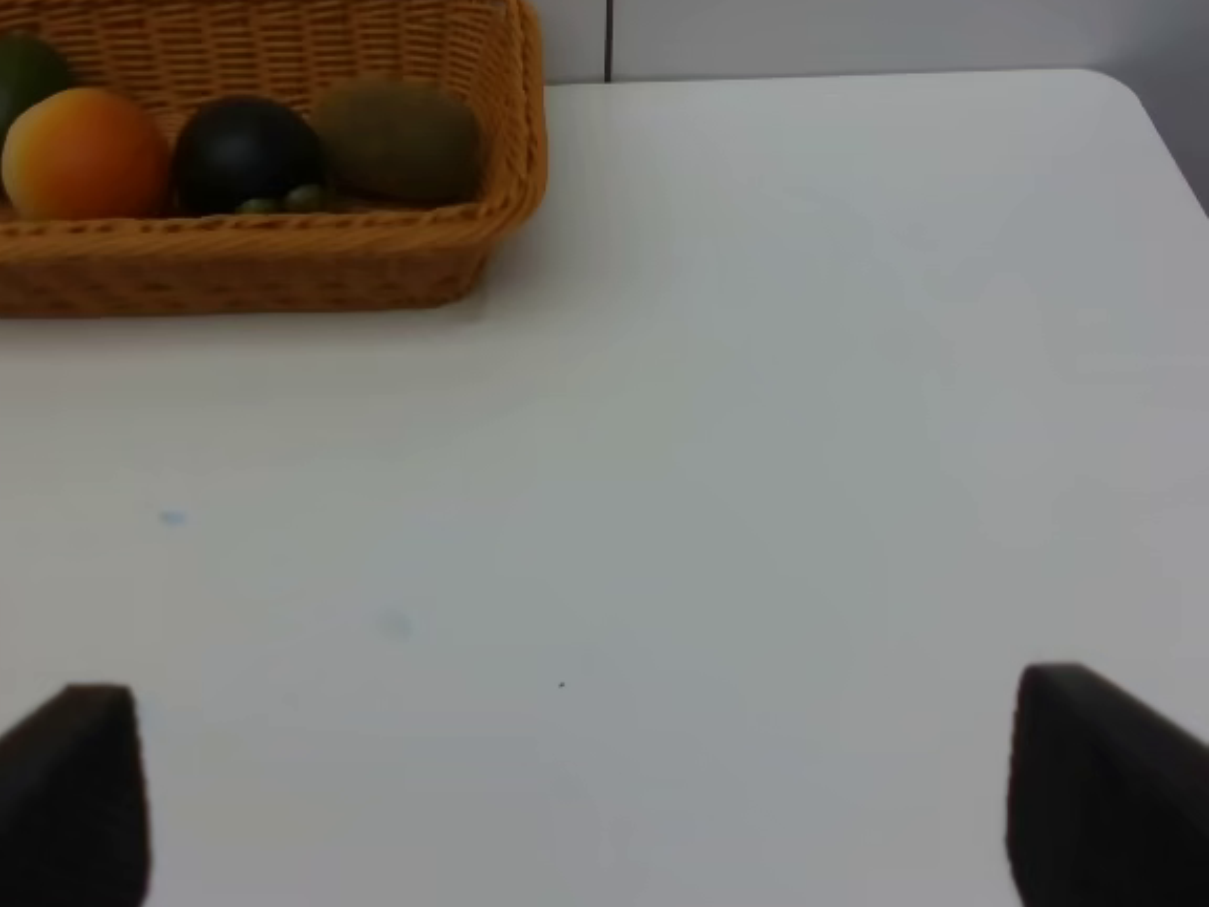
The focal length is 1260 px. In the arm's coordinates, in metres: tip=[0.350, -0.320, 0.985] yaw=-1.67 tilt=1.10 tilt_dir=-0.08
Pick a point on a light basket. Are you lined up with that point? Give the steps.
Light basket: pixel (202, 267)
Where the gripper would land, going straight down: below the picture
Offset right in the picture: about -0.145 m
Offset up in the picture: about 0.325 m
Picture right, in the arm's axes = (cos(yaw), sin(yaw)) = (cos(-1.67), sin(-1.67)) = (-0.099, -0.995)
Picture up, in the arm's axes = (-sin(yaw), cos(yaw)) = (0.995, -0.099)
Move = offset right * picture right + offset up * picture up = -0.145 * (-0.099, -0.995) + 0.325 * (0.995, -0.099) = (0.338, 0.112) m
Goal = tip + move = (0.350, -0.320) + (0.338, 0.112) = (0.688, -0.208) m
Length of the move = sqrt(0.338^2 + 0.112^2) = 0.356 m
Lined up (within 0.02 m)? 0.356 >= 0.02, so no
